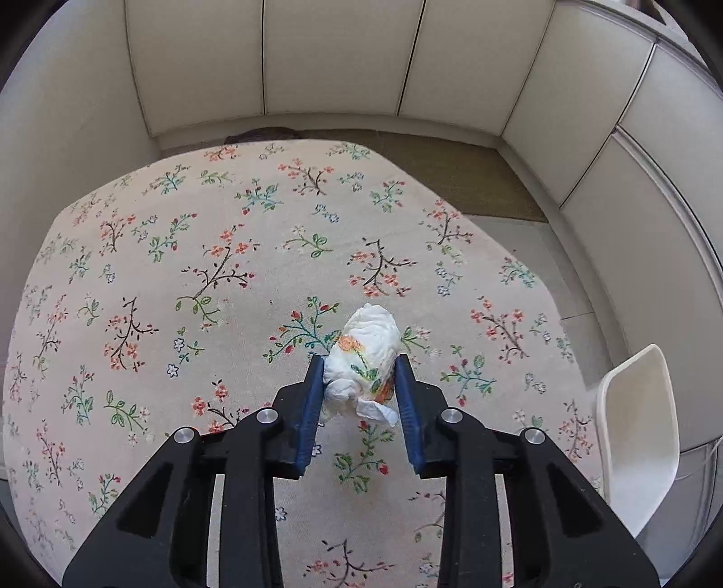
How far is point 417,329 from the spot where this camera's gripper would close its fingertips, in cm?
7.1

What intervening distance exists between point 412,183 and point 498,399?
0.723 feet

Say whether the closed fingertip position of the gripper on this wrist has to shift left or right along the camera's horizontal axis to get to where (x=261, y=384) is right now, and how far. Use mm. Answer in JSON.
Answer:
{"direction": "left", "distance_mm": 60}

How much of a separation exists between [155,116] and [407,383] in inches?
38.04

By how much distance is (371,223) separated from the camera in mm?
231

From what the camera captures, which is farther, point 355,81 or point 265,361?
point 355,81

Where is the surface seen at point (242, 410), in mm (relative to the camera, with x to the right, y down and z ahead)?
(-71, 68, 146)

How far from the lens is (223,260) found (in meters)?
0.187

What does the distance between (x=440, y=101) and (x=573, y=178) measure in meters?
0.458

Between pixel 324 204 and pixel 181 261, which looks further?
pixel 324 204

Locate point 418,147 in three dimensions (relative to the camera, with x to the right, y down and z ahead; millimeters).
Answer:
(184, -476, 793)

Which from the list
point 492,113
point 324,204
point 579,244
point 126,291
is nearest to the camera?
point 126,291

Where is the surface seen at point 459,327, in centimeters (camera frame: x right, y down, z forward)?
(7.1, 2.3, 19.4)

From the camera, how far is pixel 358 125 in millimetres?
765

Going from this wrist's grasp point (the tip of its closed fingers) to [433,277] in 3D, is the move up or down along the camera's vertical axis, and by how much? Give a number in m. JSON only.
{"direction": "up", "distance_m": 0.049}

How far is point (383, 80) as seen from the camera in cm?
61.6

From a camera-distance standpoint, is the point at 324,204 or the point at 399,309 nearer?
the point at 399,309

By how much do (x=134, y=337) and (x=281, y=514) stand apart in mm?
154

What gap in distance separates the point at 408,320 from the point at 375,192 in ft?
0.431

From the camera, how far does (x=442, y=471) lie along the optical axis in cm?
6.3

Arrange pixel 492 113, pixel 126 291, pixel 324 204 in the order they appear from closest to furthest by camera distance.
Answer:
pixel 126 291
pixel 324 204
pixel 492 113

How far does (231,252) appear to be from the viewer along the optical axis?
191mm

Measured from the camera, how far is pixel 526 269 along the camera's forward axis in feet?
0.795

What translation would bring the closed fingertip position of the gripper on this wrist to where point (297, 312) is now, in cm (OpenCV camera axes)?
(-4.2, -2.4, 5.0)

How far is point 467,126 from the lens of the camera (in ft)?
2.547

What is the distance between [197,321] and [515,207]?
843mm

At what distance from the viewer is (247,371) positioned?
0.158 m
